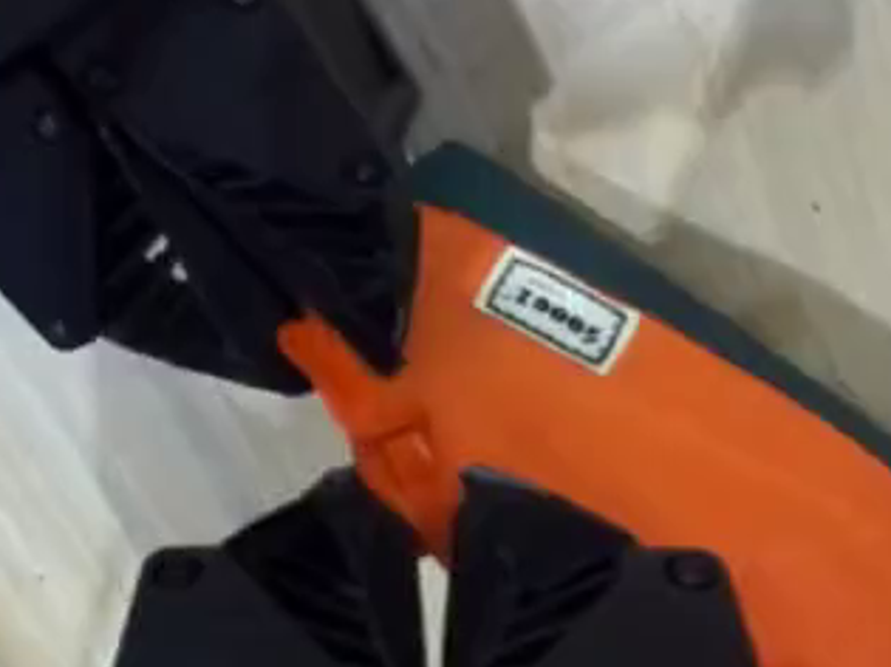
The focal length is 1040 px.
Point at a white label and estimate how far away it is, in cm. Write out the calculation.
Location: (536, 295)
Edge pixels: (490, 273), (624, 346)
Size in the image = sqrt((624 - 490)**2 + (346 - 273)**2) = 153 px
Physical size ~ 3.7 cm
Distance = focal length * physical size / size in the image = 1040 * 3.7 / 153 = 25.2 cm
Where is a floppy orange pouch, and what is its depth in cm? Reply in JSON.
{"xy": [578, 385], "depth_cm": 24.4}
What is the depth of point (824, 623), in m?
0.230
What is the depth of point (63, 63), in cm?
17.3
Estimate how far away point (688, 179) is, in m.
0.273
